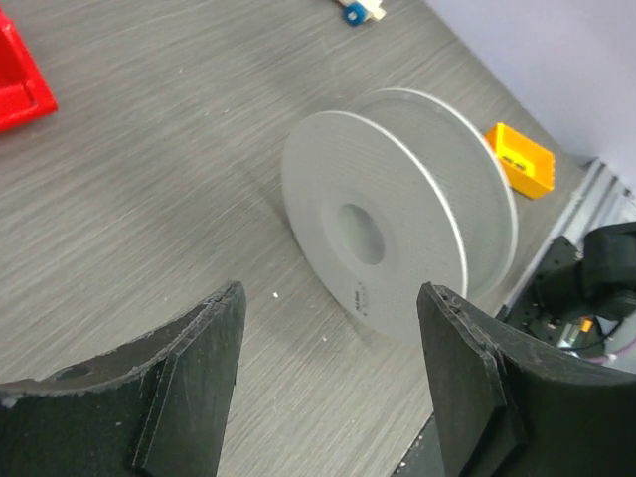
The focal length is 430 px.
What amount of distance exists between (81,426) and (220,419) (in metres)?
0.07

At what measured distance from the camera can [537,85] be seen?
0.66 meters

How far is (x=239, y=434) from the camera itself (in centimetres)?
35.4

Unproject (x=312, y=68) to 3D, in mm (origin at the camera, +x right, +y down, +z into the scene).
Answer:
(-6, -212, 536)

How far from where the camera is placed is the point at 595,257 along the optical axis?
1.366 ft

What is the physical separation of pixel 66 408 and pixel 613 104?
761mm

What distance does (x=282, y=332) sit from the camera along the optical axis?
398mm

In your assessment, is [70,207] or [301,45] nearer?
[70,207]

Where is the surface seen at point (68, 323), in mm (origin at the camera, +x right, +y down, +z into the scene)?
(-194, 66, 345)

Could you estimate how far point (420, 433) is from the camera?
0.41 meters

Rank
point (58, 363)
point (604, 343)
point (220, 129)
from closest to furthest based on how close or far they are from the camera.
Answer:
1. point (58, 363)
2. point (220, 129)
3. point (604, 343)

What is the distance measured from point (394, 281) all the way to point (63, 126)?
12.90 inches

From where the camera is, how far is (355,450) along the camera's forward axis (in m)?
0.38

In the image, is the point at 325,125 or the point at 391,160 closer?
the point at 391,160

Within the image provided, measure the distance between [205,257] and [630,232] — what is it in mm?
413

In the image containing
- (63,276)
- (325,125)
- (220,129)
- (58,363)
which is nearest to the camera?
(325,125)

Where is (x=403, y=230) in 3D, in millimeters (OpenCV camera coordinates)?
(59, -6, 290)

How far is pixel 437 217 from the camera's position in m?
0.26

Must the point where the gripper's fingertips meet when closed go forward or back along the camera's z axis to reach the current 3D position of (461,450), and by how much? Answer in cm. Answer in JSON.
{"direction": "back", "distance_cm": 4.7}

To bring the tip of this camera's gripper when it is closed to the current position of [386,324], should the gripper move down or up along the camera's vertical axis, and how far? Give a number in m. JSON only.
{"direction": "down", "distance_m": 0.055}

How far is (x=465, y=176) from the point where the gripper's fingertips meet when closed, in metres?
0.20

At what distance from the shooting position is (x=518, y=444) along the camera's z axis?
0.226 feet

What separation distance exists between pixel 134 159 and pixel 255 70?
0.593 ft

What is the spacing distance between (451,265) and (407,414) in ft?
0.68

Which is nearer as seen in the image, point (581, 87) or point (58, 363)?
point (58, 363)

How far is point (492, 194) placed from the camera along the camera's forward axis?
0.987ft

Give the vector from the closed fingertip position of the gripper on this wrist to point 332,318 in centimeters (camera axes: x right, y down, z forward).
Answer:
(0.8, 5.9, 27.1)
